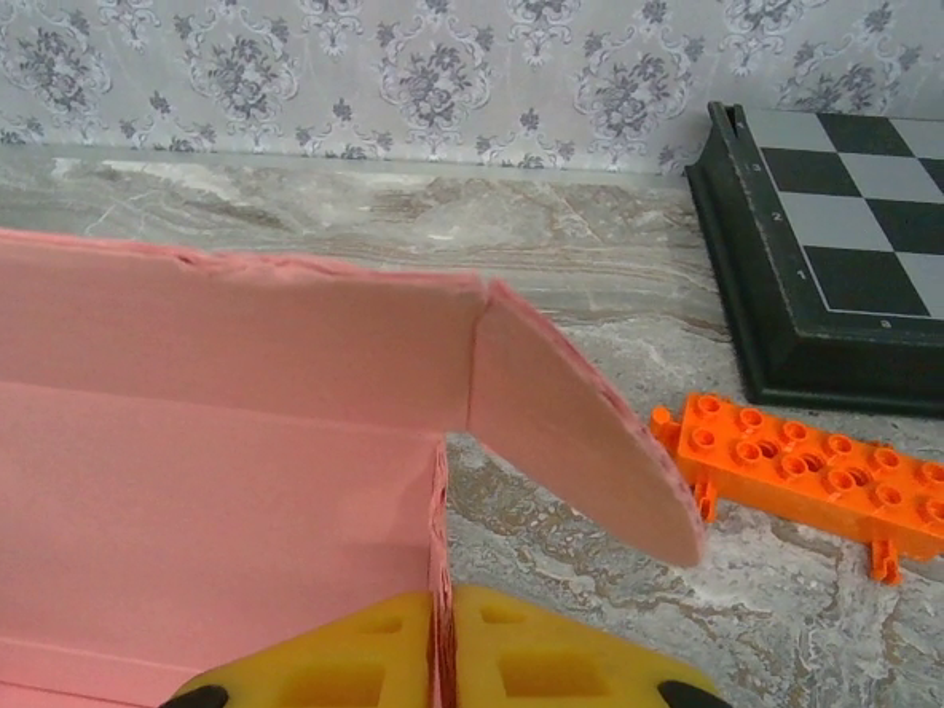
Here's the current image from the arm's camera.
Operator: Consider the paper box at (184,453). Is the orange block at (839,485) to its right or its left in the image?
Robot: right
Operator: In camera depth, does carrying the orange block at (839,485) to the paper box at (184,453) take it farther from the lens or closer to the lens?
Robot: closer
